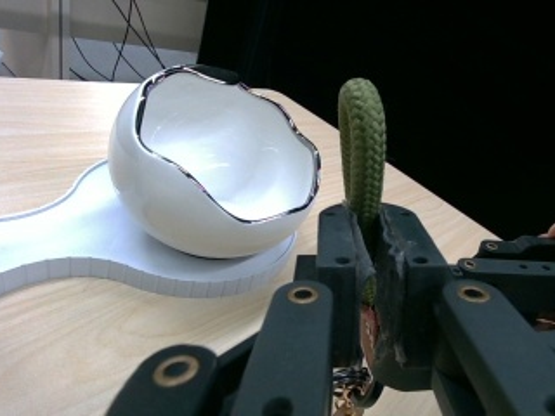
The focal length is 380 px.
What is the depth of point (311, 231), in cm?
35.3
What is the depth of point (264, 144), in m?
0.30
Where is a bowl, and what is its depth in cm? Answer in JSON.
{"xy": [214, 160], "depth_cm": 29.4}
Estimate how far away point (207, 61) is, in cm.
135.1
